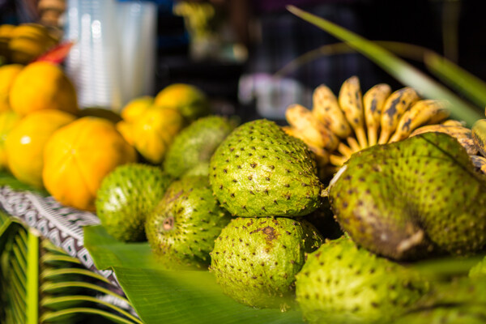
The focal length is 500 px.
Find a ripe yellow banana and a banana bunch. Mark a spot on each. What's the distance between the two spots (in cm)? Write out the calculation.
Ripe yellow banana: pixel (353, 108), depth ≈ 75.8 cm
Banana bunch: pixel (368, 120), depth ≈ 75.9 cm
Gap across the image ≈ 2.9 cm
Depth gap = 75.9 - 75.8 = 0.1 cm
Distance = √(gap across the image² + depth gap²) = √(2.9² + 0.1²) = 2.9 cm
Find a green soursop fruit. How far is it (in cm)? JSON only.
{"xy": [264, 172], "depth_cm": 60.7}
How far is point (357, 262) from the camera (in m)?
0.506
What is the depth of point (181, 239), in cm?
65.7
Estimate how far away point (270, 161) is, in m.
0.612
